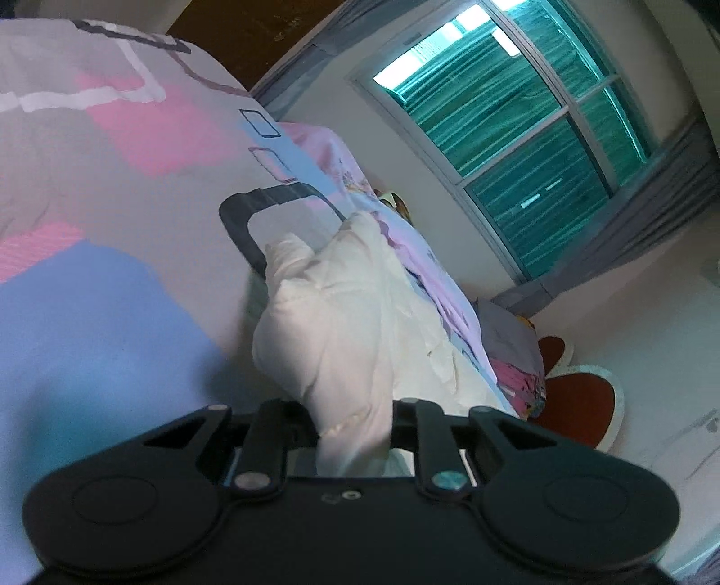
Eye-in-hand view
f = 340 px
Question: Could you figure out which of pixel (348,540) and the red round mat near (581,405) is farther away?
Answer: The red round mat near (581,405)

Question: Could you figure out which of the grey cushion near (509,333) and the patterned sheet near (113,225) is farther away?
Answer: The grey cushion

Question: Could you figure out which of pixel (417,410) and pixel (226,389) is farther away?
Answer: Pixel (226,389)

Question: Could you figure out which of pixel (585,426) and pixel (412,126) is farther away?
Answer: Pixel (412,126)

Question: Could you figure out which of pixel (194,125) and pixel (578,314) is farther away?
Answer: Pixel (578,314)

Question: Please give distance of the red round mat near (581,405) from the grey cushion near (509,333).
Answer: About 0.567 metres

